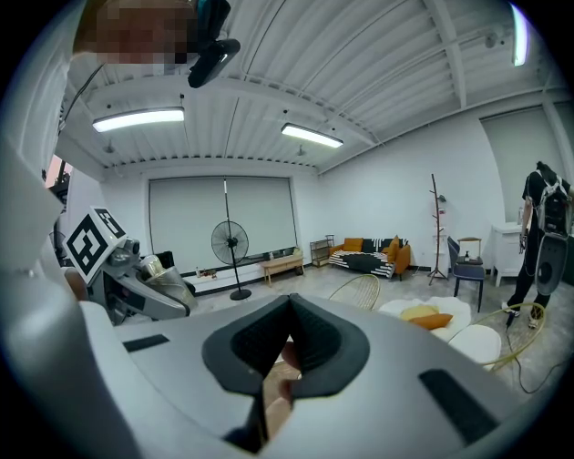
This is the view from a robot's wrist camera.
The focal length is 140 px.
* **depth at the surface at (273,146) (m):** 2.629
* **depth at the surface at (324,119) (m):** 1.674
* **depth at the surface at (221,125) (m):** 1.752
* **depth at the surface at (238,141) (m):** 2.285
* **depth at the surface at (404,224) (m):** 2.266
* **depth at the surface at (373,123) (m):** 1.927
